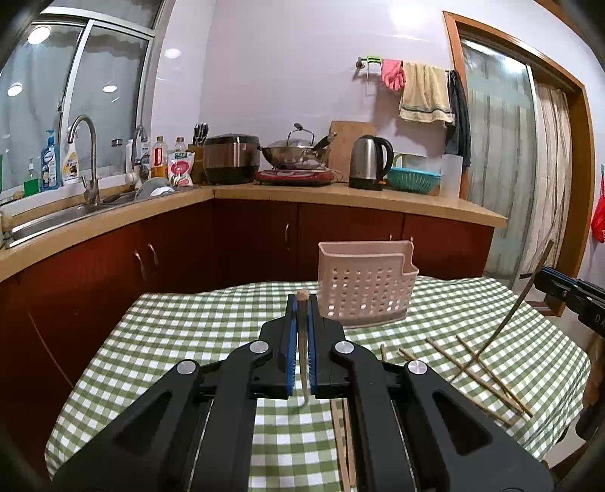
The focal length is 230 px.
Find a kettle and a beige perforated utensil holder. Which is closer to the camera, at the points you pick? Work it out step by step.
Kettle: pixel (368, 164), depth ≈ 87.8 cm
Beige perforated utensil holder: pixel (366, 279), depth ≈ 37.0 cm
Depths: 37.0 < 87.8
Answer: beige perforated utensil holder
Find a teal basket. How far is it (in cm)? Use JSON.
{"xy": [402, 178], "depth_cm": 94.0}
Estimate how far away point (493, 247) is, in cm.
130.6
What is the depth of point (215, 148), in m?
0.912
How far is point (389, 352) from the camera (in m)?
0.336
